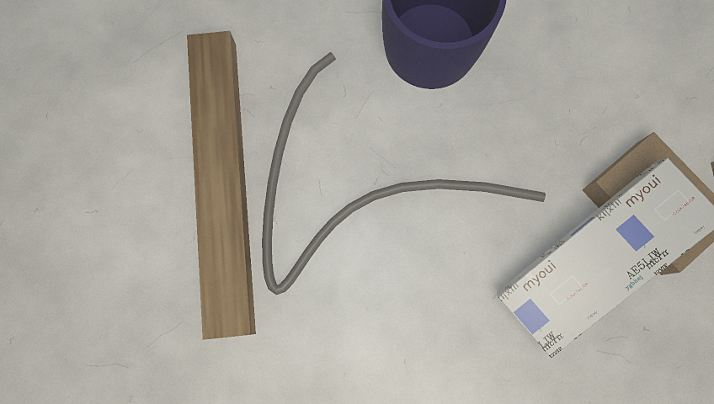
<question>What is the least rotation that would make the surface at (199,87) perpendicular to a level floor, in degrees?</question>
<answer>About 90 deg</answer>
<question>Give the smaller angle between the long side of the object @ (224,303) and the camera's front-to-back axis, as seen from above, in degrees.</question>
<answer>About 6 deg</answer>
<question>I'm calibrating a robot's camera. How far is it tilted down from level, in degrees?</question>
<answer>About 79 deg</answer>
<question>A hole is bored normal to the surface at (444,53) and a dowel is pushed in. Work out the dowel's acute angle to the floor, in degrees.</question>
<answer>About 0 deg</answer>
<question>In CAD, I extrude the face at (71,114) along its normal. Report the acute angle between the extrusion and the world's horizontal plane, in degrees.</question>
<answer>About 90 deg</answer>
